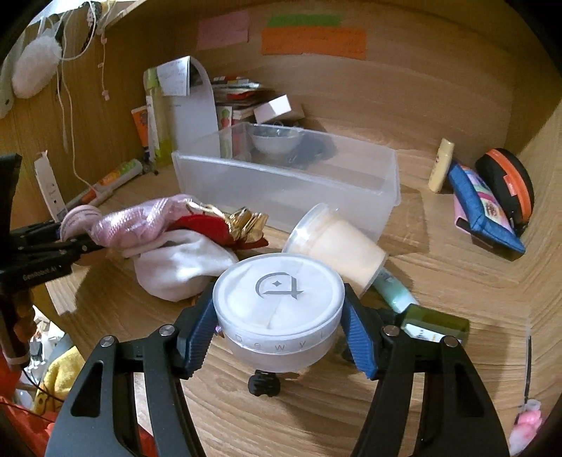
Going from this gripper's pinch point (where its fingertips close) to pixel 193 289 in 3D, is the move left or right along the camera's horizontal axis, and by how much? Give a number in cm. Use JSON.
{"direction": "left", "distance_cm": 6.4}

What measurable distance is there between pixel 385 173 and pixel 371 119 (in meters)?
0.137

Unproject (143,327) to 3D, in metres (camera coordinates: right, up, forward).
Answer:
(-0.116, -0.079, 0.149)

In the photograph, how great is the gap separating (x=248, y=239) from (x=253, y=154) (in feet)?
0.847

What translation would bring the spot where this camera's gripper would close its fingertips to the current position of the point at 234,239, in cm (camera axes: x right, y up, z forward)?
(-3.2, 3.3, 2.7)

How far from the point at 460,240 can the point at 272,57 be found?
461 mm

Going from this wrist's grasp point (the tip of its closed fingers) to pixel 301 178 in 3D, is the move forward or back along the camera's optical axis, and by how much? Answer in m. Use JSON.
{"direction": "forward", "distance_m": 0.054}

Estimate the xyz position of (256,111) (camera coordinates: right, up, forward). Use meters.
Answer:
(-0.040, 0.227, 0.354)

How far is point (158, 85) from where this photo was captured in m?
0.300

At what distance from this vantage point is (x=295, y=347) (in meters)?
0.079

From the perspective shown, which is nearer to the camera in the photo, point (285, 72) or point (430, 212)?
point (430, 212)

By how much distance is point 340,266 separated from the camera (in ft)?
0.468

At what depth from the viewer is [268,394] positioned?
0.110 m

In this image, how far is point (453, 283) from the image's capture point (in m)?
0.177

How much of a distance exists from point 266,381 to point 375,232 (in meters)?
0.154

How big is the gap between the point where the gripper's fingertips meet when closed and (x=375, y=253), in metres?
0.073

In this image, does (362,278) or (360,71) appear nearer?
(362,278)

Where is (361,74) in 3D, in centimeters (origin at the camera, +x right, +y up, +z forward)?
(15.0, 28.8, 29.3)

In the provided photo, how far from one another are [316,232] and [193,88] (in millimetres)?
351

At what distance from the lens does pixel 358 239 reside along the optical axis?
150mm

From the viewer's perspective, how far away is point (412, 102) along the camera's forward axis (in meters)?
0.283

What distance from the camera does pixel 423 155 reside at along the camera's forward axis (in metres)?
0.333

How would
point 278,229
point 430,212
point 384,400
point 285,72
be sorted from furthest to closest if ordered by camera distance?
point 285,72
point 430,212
point 278,229
point 384,400

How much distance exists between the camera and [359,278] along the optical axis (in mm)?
138

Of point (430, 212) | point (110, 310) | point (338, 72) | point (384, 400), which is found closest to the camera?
point (384, 400)

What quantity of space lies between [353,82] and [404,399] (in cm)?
43.4

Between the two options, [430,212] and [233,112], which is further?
[233,112]
